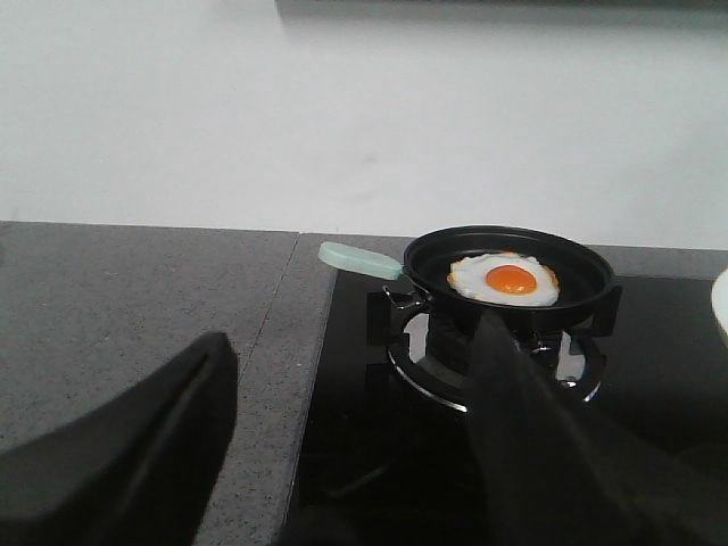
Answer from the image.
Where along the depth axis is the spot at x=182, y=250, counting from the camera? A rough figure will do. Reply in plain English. Roughly 69 centimetres from the viewpoint.
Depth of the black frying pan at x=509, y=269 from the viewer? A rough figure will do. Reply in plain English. The black frying pan at x=509, y=269 sits about 47 centimetres away.
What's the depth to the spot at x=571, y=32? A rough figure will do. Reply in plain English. The depth is 63 centimetres.
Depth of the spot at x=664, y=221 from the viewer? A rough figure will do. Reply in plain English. 73 centimetres or so.
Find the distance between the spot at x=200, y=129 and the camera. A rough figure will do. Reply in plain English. 69 centimetres, roughly.
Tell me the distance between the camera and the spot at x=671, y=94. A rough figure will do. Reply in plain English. Maybe 66 centimetres.
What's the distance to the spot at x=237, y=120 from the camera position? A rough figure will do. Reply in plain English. Maybe 69 centimetres.
